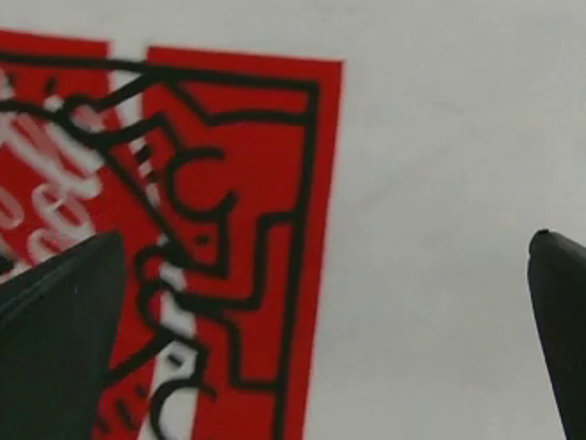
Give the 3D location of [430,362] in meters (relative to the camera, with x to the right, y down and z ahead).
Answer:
(0.066, 0.068, 0.340)

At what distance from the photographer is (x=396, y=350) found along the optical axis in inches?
13.52

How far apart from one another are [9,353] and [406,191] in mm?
259

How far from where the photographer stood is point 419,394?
0.342 metres

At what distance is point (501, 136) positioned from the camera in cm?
32.8

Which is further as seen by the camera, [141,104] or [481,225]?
[141,104]

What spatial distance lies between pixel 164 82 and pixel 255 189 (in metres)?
0.073

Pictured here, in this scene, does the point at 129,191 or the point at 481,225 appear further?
the point at 129,191

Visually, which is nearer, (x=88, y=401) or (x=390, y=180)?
(x=88, y=401)

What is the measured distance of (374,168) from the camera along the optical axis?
0.341 m

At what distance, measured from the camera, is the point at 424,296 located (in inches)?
13.36

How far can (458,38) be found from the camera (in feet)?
1.082

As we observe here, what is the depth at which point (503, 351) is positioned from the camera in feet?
1.094

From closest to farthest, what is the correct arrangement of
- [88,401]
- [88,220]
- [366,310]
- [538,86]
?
[88,401]
[538,86]
[366,310]
[88,220]

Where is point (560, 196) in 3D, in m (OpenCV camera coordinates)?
(0.126, -0.011, 0.324)

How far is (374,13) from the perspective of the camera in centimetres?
33.7

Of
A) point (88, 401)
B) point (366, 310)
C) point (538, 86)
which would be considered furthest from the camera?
point (366, 310)

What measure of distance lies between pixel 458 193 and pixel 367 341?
3.32 inches

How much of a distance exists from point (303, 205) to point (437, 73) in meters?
0.092

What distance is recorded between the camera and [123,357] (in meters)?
0.371

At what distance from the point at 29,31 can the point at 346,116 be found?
17.7 centimetres

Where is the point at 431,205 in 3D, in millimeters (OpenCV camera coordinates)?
(67, -7, 336)

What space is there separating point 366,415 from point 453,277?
0.263 feet
